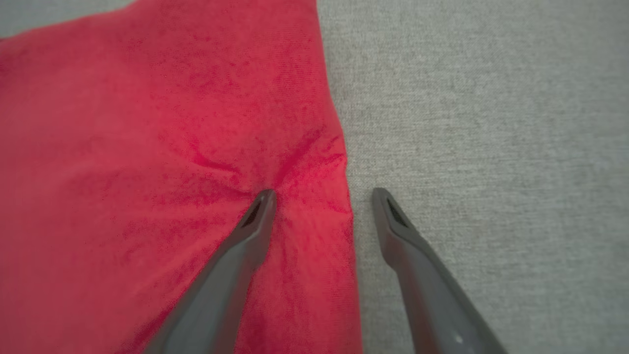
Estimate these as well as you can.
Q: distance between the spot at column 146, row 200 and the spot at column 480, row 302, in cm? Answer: 13.5 centimetres
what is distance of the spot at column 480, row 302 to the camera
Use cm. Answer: 8.5 centimetres
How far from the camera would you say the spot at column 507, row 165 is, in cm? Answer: 9.8 centimetres
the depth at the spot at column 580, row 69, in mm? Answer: 112 millimetres
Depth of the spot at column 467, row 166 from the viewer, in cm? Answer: 9.9 centimetres
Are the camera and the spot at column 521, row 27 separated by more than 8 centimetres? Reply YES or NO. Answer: YES
